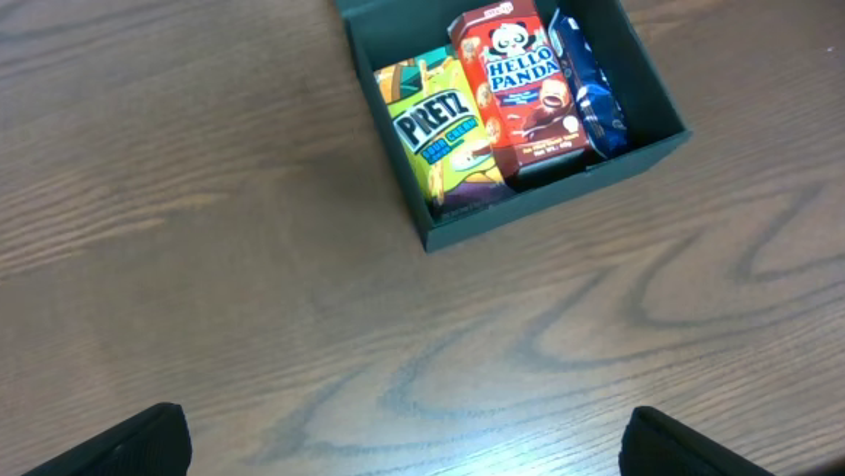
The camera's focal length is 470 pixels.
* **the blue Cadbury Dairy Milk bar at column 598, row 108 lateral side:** Right
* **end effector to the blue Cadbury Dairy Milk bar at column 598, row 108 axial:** 32.5 centimeters
